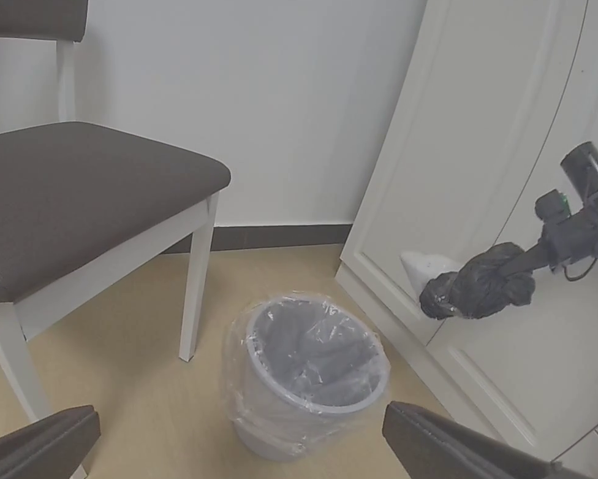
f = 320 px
Q: Which of these is closer to the viewer: the surface at [186, 471] or the surface at [283, 184]? Answer in a sentence.
A: The surface at [186, 471] is nearer.
Q: Which of these is closer to the viewer: the surface at [386, 13] or the surface at [470, 235]? Answer in a sentence.
A: The surface at [470, 235] is nearer.
Q: Tell me if the surface at [471, 149] is nearer to the camera than 40 centimeters. Reply YES or NO.
A: NO
Q: What's the distance from my viewpoint to the surface at [495, 376]? Tell me briefly.
A: About 63 centimeters.
Q: How far from the camera would you say the surface at [200, 374] is? Tell me briefly.
A: Estimated at 61 centimeters.
